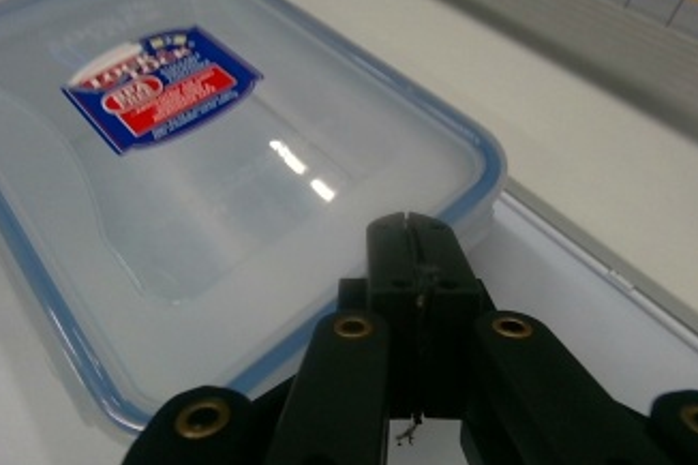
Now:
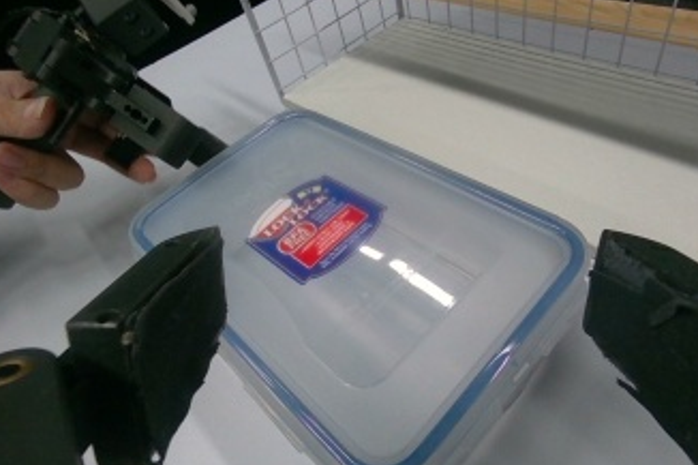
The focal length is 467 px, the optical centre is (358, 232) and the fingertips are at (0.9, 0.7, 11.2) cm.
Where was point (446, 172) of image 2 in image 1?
[354, 49]
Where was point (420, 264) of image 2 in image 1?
[288, 153]
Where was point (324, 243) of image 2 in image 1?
[167, 107]
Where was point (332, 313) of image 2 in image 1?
[151, 199]
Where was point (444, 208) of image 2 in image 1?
[337, 91]
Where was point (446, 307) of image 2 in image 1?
[306, 211]
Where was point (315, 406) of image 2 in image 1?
[88, 316]
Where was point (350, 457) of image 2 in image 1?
[114, 394]
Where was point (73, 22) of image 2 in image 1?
out of view
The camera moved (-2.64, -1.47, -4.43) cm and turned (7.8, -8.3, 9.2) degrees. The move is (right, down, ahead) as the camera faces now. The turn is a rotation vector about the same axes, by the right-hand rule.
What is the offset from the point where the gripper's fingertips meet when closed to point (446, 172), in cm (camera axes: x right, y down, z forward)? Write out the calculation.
Match in image 1: (354, 49)
Lens distortion: small
With the camera's turn undone = (354, 49) rotated by (-7.8, 8.3, -9.2) degrees = (397, 116)
Disparity in y = 116 - 172 = -56 px
Pixels from centre = 116 - 232 = -116 px
Depth = (focal length * move down - pixels from centre * move ahead) / disparity = (467 * (-1.47) - (-116) * (-4.43)) / (-56) = (-686.49 - 513.88) / (-56) = -1200.37 / (-56) = 21.4 cm
Right of the camera = (x - centre x) * depth / focal length = (446 - 358) * 21.4 / 467 = 4.0 cm
Down from the camera = (y - centre y) * depth / focal length = (172 - 232) * 21.4 / 467 = -2.7 cm
From the fingertips = (right, down, depth) - fingertips = (4.0, -2.7, 21.4) - (0.9, 0.7, 11.2) = (3.1, -3.4, 10.2) cm
Is that point where the fingertips would close? no
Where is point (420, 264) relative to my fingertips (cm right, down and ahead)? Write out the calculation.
Match in image 1: (288, 153)
Lens distortion: small
With the camera's turn undone = (288, 153) rotated by (-7.8, 8.3, -9.2) degrees = (350, 224)
Disparity in x = 350 - 420 = -70 px
Pixels from centre = 350 - 358 = -8 px
Depth = (focal length * move right - pixels from centre * move ahead) / disparity = (467 * (-2.64) - (-8) * (-4.43)) / (-70) = (-1232.88 - 35.44) / (-70) = -1268.32 / (-70) = 18.1 cm
Right of the camera = (x - centre x) * depth / focal length = (420 - 358) * 18.1 / 467 = 2.4 cm
Down from the camera = (y - centre y) * depth / focal length = (264 - 232) * 18.1 / 467 = 1.2 cm
From the fingertips = (right, down, depth) - fingertips = (2.4, 1.2, 18.1) - (0.9, 0.7, 11.2) = (1.5, 0.5, 6.9) cm
Is that point where the fingertips would close? no
